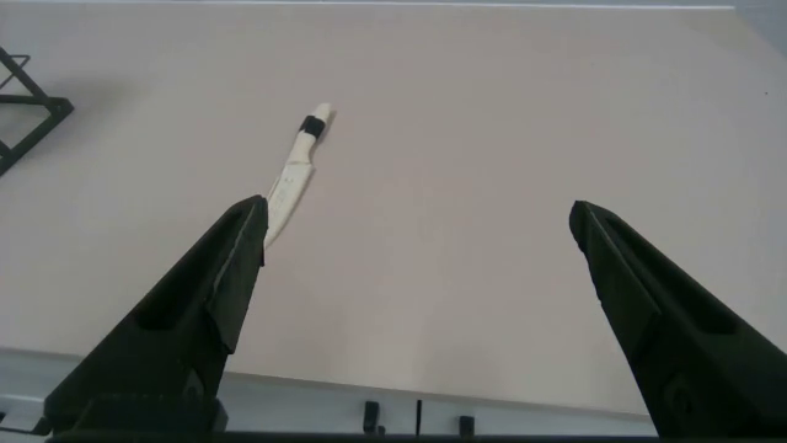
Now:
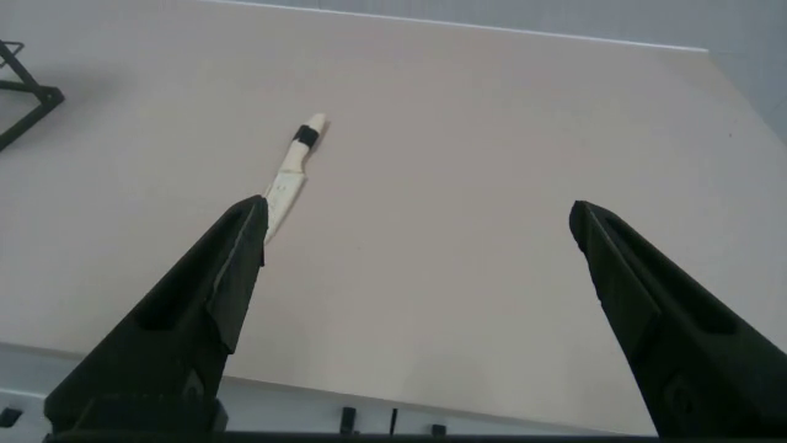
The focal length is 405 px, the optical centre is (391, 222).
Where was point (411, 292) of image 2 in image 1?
[425, 278]
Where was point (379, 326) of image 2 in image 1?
[393, 315]
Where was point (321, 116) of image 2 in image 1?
[326, 105]
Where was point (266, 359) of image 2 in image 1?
[278, 354]
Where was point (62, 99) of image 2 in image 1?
[71, 109]
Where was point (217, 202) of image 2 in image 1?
[224, 199]
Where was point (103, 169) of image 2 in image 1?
[112, 173]
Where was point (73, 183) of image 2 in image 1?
[83, 190]
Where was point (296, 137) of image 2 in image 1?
[302, 128]
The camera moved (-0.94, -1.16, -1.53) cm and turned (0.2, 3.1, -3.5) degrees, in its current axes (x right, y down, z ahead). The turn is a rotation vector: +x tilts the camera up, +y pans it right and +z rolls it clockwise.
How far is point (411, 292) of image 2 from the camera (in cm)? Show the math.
Same point in image 1: (425, 278)
Lens distortion: small
Corrected for the turn = (425, 278) rotated by (-0.2, -3.1, 3.5) degrees = (400, 281)
Disparity in x = 400 - 411 = -11 px
Pixels from centre = 400 - 391 = 9 px
Depth = (focal length · move right - pixels from centre · move ahead) / disparity = (405 · (-0.94) - 9 · (-1.53)) / (-11) = (-380.7 - (-13.77)) / (-11) = -366.93 / (-11) = 33.4 cm
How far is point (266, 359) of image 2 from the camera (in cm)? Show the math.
Same point in image 1: (278, 354)
Lens distortion: small
Corrected for the turn = (278, 354) rotated by (-0.2, -3.1, 3.5) degrees = (246, 350)
Disparity in x = 246 - 266 = -20 px
Pixels from centre = 246 - 391 = -145 px
Depth = (focal length · move right - pixels from centre · move ahead) / disparity = (405 · (-0.94) - (-145) · (-1.53)) / (-20) = (-380.7 - 221.85) / (-20) = -602.55 / (-20) = 30.1 cm
